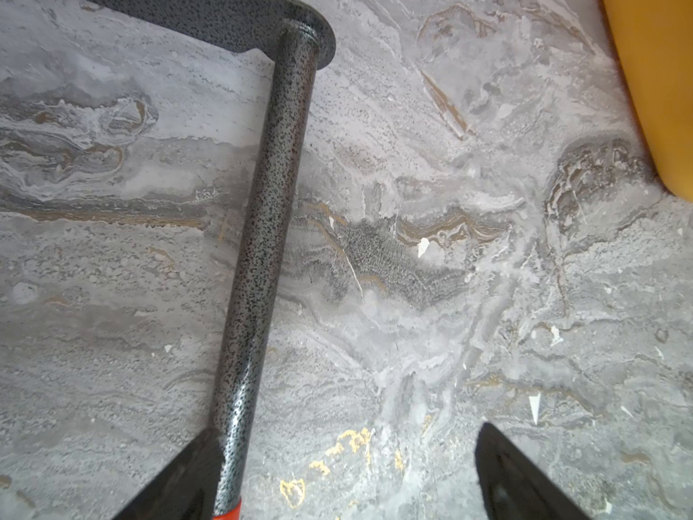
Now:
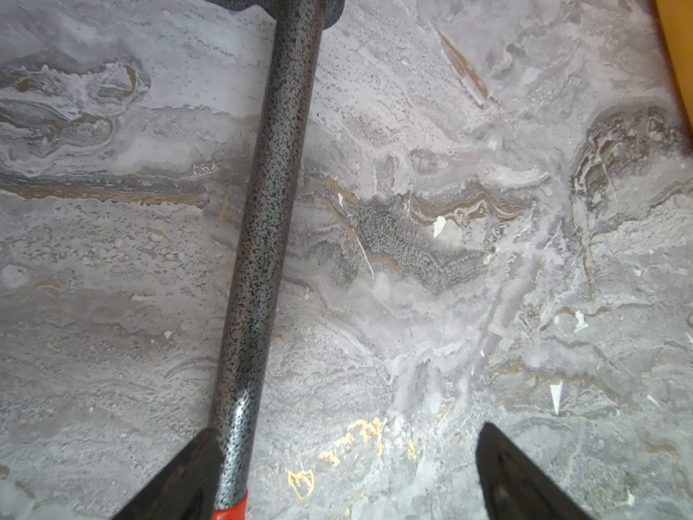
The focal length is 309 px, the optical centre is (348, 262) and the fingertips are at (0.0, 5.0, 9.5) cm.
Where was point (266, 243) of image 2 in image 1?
[263, 264]
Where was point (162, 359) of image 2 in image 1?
[161, 371]
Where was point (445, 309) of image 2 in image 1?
[429, 325]
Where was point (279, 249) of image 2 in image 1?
[274, 268]
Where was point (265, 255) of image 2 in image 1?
[261, 275]
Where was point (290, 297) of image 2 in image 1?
[283, 313]
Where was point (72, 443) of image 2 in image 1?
[73, 453]
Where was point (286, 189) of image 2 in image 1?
[282, 214]
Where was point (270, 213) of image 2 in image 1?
[267, 236]
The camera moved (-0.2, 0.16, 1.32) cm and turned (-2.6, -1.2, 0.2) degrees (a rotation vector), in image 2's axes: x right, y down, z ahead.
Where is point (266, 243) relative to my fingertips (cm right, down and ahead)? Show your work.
In image 1: (263, 264)
Lens distortion: small
With the camera's turn undone = (263, 264) rotated by (2.6, 1.2, -0.2) degrees = (270, 250)
Parallax in y = 250 - 243 = 7 px, too small to triangulate
Depth by eye ≈ 13.6 cm
Right of the camera = (x - centre x) × depth / focal length = (266 - 348) × 13.6 / 309 = -3.6 cm
Down from the camera = (y - centre y) × depth / focal length = (243 - 262) × 13.6 / 309 = -0.8 cm
Offset = (right, down, depth) - fingertips = (-3.6, -0.8, 13.6) - (0.0, 5.0, 9.5) = (-3.6, -5.8, 4.1) cm
Is that point where the fingertips would close? no
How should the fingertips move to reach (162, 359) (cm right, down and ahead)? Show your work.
In image 1: (161, 371)
Lens distortion: small
With the camera's turn undone = (161, 371) rotated by (2.6, 1.2, -0.2) degrees = (173, 355)
Parallax in x = 173 - 162 = 11 px
Pixels from centre = 173 - 348 = -175 px
Depth = (focal length × move right - pixels from centre × move ahead) / parallax = (309 × (-0.2) - (-175) × 1.32) / 11 = (-61.8 - (-231)) / 11 = 169.2 / 11 = 15.4 cm
Right of the camera ≈ -9.3 cm
Down from the camera ≈ 4.5 cm
Offset = (right, down, depth) - fingertips = (-9.3, 4.5, 15.4) - (0.0, 5.0, 9.5) = (-9.3, -0.5, 5.9) cm
Is that point where the fingertips would close? no
